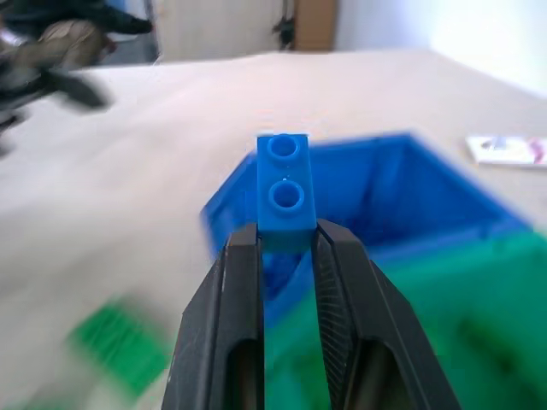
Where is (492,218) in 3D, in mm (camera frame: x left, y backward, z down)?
(-127, -190, 8)

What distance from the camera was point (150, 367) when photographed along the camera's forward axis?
18.8 centimetres

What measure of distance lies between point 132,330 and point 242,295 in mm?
167

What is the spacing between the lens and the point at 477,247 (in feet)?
0.56

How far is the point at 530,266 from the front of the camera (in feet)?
0.58

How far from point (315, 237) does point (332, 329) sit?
27 millimetres

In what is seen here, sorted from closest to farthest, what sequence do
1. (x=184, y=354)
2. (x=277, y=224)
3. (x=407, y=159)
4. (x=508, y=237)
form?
(x=184, y=354) → (x=277, y=224) → (x=508, y=237) → (x=407, y=159)

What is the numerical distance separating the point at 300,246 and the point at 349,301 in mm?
36

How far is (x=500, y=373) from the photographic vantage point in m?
0.19

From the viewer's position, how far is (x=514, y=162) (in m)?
0.39

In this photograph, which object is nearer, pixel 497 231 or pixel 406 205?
pixel 497 231

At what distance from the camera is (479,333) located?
0.20 metres

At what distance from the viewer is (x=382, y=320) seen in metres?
0.06

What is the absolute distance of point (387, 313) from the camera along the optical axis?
6.2cm

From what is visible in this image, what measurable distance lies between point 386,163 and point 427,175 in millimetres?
34

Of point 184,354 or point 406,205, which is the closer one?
point 184,354

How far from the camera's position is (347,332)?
61 mm

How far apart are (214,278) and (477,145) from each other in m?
0.45

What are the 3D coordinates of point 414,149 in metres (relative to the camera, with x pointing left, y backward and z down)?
(-0.106, -0.246, -0.041)

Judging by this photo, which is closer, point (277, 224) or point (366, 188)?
point (277, 224)

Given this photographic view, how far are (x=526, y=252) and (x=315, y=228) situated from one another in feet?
0.49

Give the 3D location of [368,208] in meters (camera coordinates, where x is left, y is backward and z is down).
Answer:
(-0.082, -0.278, 0.004)

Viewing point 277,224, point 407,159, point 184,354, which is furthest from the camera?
point 407,159
